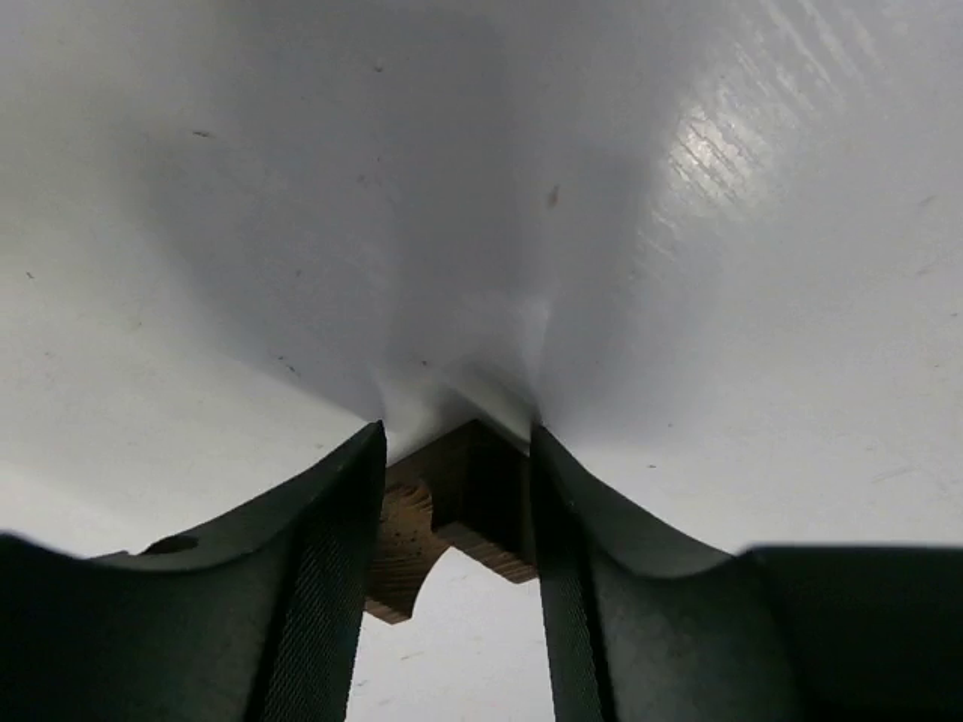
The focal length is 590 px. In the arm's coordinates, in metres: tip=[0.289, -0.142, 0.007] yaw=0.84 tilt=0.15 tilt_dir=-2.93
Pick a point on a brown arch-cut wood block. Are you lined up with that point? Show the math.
Brown arch-cut wood block: at (456, 495)
Where the gripper would land: (456, 434)
Offset right in the picture ≈ 0.004 m
Offset up in the picture ≈ 0.003 m
Picture right, in the arm's axes = (cos(yaw), sin(yaw)) = (cos(0.84), sin(0.84)) = (0.667, 0.745)
Picture up, in the arm's axes = (-sin(yaw), cos(yaw)) = (-0.745, 0.667)
Move = offset right × picture right + offset up × picture up = 0.004 × (0.667, 0.745) + 0.003 × (-0.745, 0.667) = (0.000, 0.005) m
Target = tip + move = (0.289, -0.142) + (0.000, 0.005) = (0.289, -0.137) m
Distance to move = √(0.000² + 0.005²) = 0.005 m
Lined up (within 0.02 m)? 0.005 < 0.02, so yes
